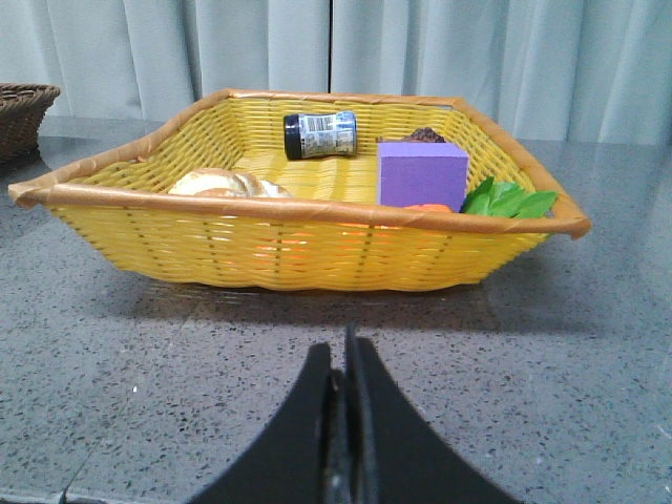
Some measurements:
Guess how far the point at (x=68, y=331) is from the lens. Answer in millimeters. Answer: About 285mm.
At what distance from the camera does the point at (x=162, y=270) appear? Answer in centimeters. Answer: About 29.1cm.
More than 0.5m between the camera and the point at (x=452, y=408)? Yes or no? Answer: No.
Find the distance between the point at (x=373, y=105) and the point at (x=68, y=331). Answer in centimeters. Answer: About 41.9cm.
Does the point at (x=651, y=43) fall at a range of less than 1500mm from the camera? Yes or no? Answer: Yes.
